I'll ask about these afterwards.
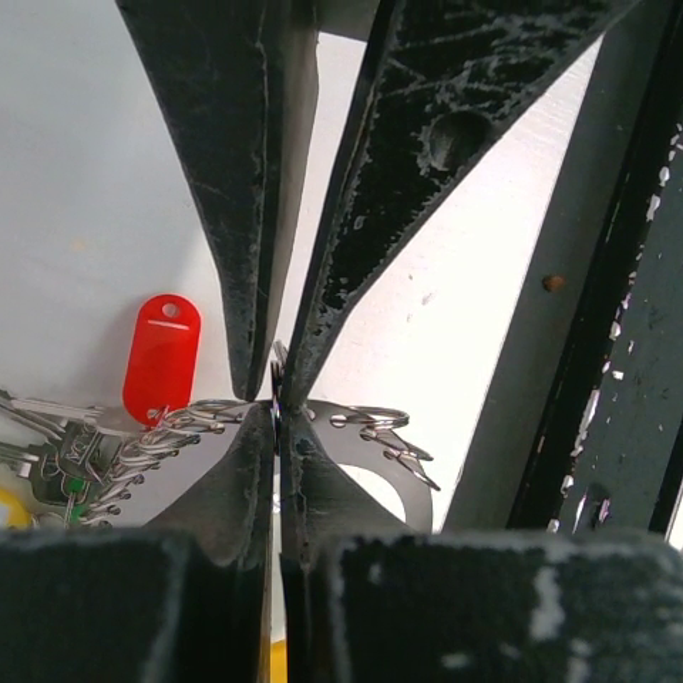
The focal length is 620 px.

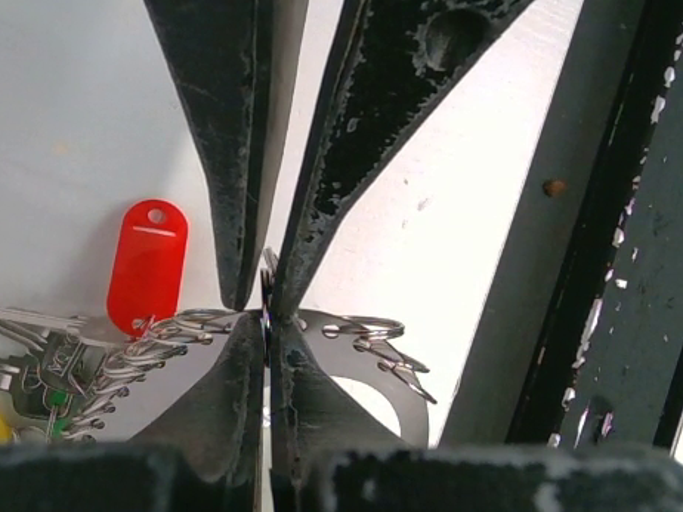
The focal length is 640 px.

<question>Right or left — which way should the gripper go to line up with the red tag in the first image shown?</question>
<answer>Left</answer>
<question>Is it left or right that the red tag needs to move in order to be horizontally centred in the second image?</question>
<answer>Right</answer>
